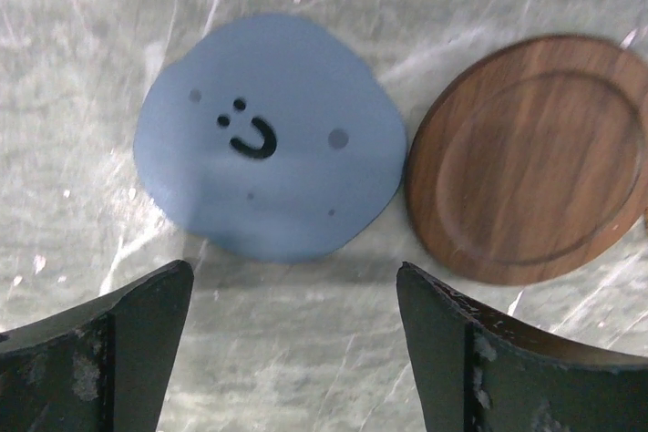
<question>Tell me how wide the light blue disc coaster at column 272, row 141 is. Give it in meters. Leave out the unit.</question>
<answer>0.086</answer>
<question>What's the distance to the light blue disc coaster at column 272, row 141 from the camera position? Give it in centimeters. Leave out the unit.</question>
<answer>13.2</answer>
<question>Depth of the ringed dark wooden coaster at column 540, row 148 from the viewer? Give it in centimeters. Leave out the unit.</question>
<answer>13.1</answer>
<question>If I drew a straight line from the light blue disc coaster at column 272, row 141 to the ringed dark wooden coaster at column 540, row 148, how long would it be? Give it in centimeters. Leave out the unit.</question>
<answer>9.0</answer>
